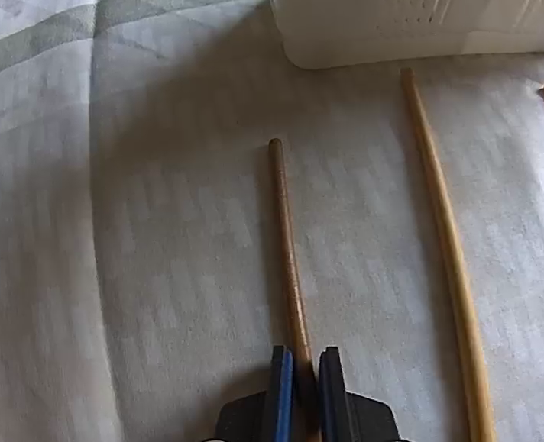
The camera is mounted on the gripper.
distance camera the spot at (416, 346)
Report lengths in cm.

12.6 cm.

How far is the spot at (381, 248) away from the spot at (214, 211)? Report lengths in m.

0.052 m.

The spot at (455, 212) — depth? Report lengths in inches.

5.5 in.

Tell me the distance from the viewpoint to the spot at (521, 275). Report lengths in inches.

5.2 in.

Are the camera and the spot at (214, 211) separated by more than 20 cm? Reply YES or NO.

NO.

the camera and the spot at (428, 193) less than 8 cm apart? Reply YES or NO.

NO.

